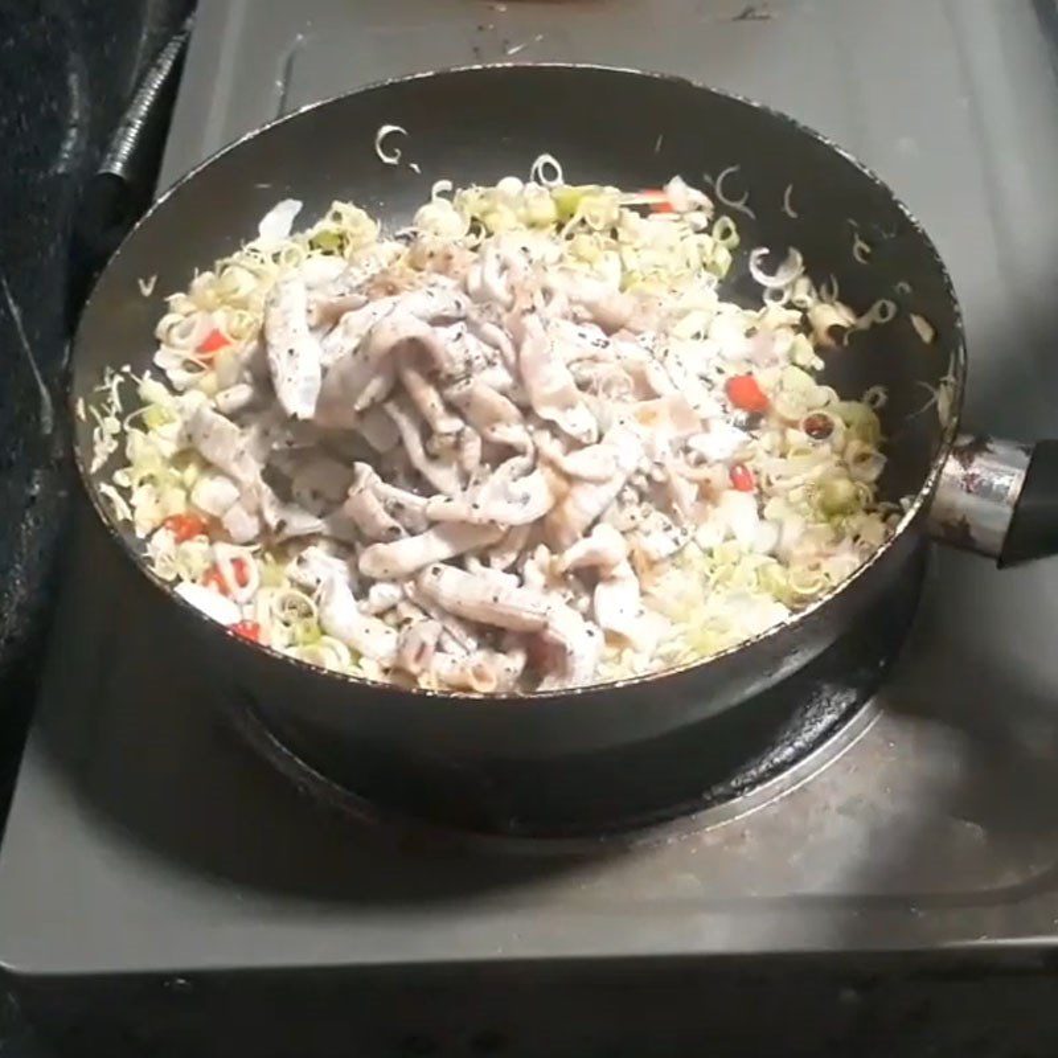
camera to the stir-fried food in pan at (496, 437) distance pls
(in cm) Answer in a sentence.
The camera's distance to the stir-fried food in pan at (496, 437) comes out to 66.5 centimetres.
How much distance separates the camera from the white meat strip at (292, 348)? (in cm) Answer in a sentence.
Looking through the camera, the white meat strip at (292, 348) is about 68.3 centimetres away.
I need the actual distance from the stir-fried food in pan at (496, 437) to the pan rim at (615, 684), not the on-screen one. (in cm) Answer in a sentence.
The distance from the stir-fried food in pan at (496, 437) to the pan rim at (615, 684) is 10.6 centimetres.
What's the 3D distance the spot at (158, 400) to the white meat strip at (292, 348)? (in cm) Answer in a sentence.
The 3D distance between the spot at (158, 400) and the white meat strip at (292, 348) comes to 7.3 centimetres.
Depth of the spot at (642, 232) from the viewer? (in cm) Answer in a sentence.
From the viewpoint of this photo, the spot at (642, 232) is 78.5 centimetres away.
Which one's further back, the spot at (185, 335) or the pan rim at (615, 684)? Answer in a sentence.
As for the spot at (185, 335) and the pan rim at (615, 684), the farther away is the spot at (185, 335).
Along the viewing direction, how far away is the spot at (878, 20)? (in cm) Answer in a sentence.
The image puts the spot at (878, 20) at a depth of 87.5 centimetres.
